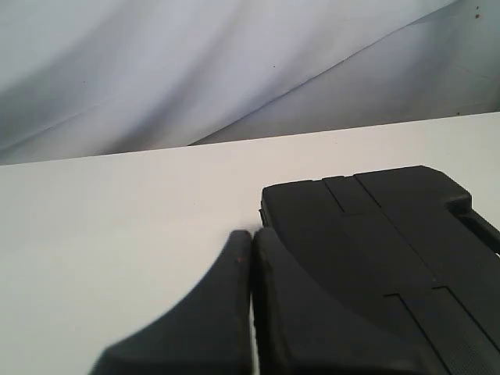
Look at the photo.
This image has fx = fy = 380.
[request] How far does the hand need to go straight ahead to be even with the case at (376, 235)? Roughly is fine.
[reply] Still 20 centimeters.
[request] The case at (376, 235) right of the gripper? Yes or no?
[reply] Yes.
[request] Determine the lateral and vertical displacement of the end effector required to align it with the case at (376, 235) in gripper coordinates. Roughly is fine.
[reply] The gripper should go 11 centimeters to the right and 10 centimeters down.
